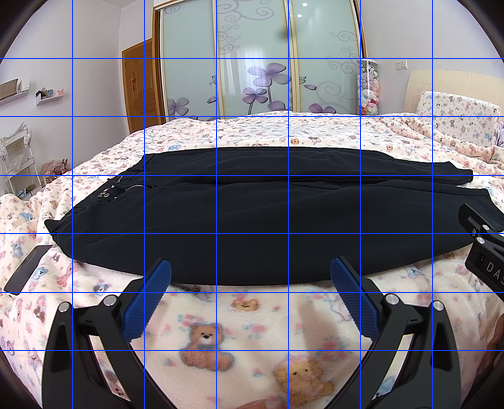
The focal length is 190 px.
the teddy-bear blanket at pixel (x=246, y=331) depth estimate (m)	0.110
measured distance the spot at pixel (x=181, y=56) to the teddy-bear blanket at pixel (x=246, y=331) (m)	2.600
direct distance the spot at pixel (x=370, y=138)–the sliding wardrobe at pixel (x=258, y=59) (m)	1.785
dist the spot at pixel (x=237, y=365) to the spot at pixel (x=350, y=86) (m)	2.543
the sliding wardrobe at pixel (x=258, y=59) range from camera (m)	1.715
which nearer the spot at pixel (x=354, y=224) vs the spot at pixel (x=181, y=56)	spot at pixel (x=354, y=224)
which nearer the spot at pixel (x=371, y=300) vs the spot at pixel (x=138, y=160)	spot at pixel (x=371, y=300)
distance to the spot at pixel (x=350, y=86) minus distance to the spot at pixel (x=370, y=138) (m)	1.133
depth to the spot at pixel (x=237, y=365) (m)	0.086
